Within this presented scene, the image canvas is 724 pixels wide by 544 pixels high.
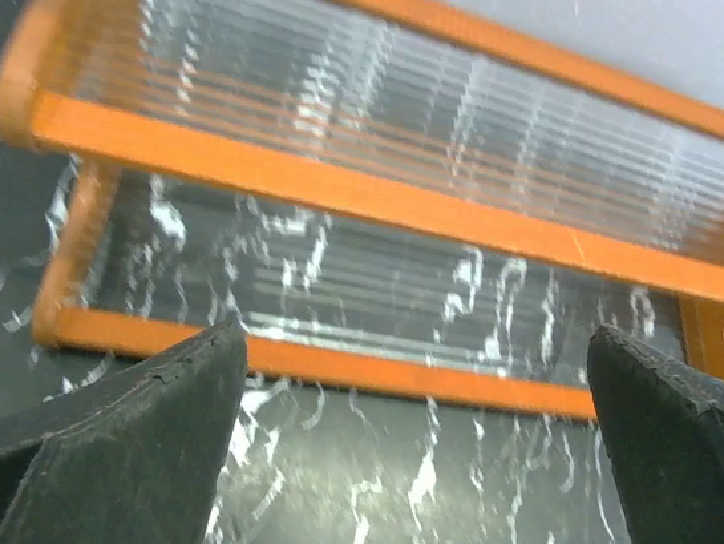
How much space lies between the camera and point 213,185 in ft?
0.77

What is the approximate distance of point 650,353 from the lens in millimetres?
112

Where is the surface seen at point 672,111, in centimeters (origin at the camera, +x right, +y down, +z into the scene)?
(20.0, -10.4, 34.8)

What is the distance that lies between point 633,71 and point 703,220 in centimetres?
10.6

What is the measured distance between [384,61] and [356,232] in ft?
0.45

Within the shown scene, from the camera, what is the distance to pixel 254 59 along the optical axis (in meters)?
0.32

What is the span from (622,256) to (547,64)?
0.418 ft

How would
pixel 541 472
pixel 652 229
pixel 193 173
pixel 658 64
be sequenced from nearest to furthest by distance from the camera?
pixel 193 173, pixel 652 229, pixel 658 64, pixel 541 472

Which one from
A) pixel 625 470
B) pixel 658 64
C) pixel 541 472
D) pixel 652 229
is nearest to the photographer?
pixel 625 470

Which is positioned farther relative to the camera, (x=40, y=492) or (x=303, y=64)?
(x=303, y=64)

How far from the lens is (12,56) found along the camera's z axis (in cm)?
21.4

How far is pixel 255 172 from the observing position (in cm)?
23.6

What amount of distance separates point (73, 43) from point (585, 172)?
0.29 meters

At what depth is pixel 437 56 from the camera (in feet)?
1.05

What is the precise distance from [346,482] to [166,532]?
10.40 inches

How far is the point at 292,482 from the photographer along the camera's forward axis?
351mm

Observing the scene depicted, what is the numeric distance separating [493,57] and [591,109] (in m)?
0.08

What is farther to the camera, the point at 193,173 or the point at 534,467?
the point at 534,467

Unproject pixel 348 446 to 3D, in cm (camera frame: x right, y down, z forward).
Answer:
(-0.7, 11.0, 36.8)

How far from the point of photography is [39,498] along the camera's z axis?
0.08 meters

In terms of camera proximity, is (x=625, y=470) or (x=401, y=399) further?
(x=401, y=399)

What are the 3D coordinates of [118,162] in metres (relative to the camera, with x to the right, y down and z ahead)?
(-0.092, -0.042, 0.228)

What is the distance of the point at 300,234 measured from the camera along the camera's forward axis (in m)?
0.41
